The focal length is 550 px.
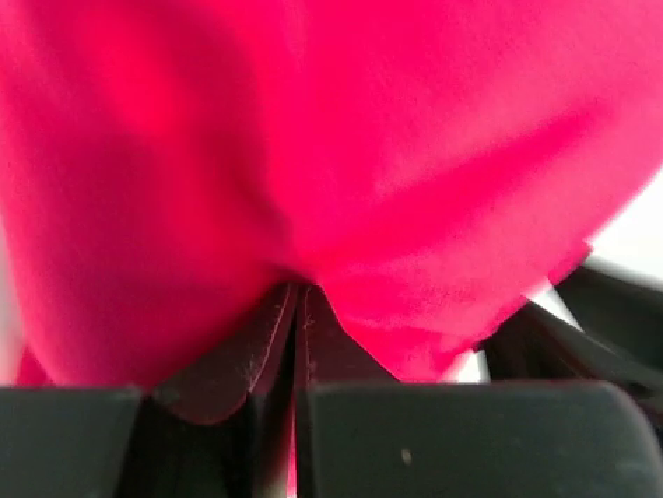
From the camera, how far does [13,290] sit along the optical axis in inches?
5.06

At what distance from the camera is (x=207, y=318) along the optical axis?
0.14 meters

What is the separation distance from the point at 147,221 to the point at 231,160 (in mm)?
23

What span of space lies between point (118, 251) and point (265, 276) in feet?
0.12

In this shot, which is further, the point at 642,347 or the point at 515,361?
the point at 642,347

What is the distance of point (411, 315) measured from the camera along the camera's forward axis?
16.7 centimetres

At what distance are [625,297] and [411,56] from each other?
0.500 ft

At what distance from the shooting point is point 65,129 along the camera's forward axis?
0.11m

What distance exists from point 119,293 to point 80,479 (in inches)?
4.07

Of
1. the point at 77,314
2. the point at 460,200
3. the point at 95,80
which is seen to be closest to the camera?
the point at 95,80

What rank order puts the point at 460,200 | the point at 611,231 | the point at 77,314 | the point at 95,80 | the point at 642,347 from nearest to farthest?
1. the point at 95,80
2. the point at 77,314
3. the point at 460,200
4. the point at 642,347
5. the point at 611,231

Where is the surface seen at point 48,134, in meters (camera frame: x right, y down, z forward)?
(-0.056, -0.023, 0.106)

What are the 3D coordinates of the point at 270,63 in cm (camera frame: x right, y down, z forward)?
(-1.3, -4.0, 11.7)

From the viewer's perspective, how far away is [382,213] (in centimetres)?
14.3

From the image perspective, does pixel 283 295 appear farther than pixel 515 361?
No

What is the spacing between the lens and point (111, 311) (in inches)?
5.09

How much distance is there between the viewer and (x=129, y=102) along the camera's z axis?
109mm

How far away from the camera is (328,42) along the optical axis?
0.12 meters

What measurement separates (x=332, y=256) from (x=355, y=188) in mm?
19

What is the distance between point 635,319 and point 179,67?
7.84 inches

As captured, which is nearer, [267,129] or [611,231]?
[267,129]

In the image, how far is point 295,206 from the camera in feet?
0.44

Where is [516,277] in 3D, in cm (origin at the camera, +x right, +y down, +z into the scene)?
(6.1, 0.9, 18.1)
